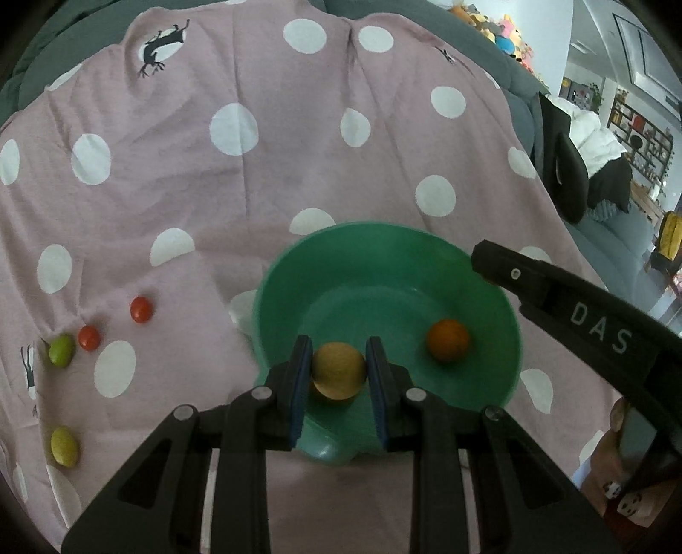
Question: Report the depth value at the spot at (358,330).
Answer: 9.9 inches.

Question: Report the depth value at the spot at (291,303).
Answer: 8.7 inches.

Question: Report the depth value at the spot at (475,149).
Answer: 14.0 inches.

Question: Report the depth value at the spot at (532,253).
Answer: 12.8 inches.

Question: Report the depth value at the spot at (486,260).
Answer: 4.6 inches.

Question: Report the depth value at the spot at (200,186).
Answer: 11.4 inches.

